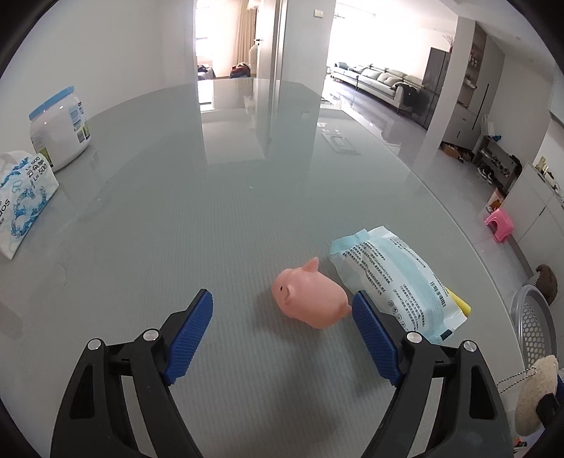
Measured across, the pig @ (304, 295) comes to 4 cm.
The camera's distance to the light blue wipes packet @ (373, 261) comes out to 14 cm.
The estimated distance from the light blue wipes packet @ (373, 261) to the pig @ (304, 295) is 5 cm.
